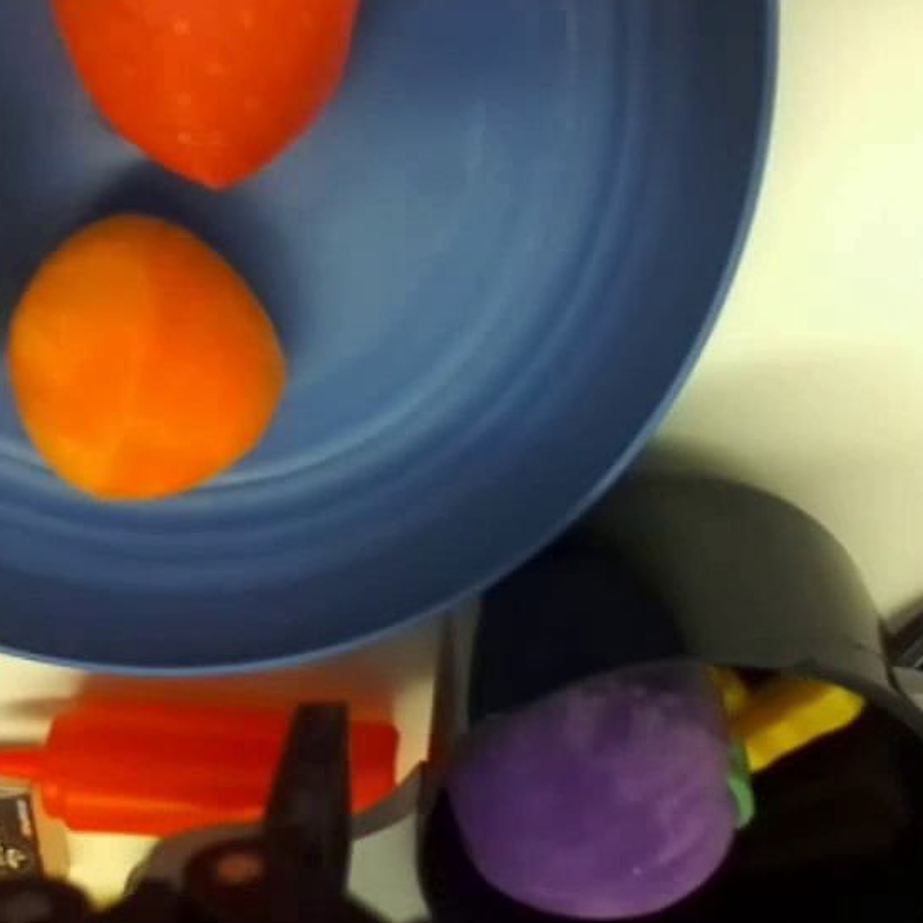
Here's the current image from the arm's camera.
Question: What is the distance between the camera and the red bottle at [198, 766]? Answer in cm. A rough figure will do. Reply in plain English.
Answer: Looking through the camera, the red bottle at [198, 766] is about 33 cm away.

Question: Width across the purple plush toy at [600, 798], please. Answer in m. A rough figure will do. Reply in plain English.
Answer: The purple plush toy at [600, 798] measures 0.06 m across.

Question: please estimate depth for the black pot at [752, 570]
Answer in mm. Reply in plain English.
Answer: Relative to the camera, the black pot at [752, 570] sits at a depth of 257 mm.

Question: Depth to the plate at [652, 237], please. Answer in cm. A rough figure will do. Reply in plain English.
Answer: Seen from the camera, the plate at [652, 237] lies at a depth of 25 cm.

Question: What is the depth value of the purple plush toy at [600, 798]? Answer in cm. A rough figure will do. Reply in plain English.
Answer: The purple plush toy at [600, 798] appears at a camera distance of 25 cm.

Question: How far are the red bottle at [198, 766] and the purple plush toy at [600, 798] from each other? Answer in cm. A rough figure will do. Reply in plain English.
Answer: The distance from the red bottle at [198, 766] to the purple plush toy at [600, 798] is 12 cm.

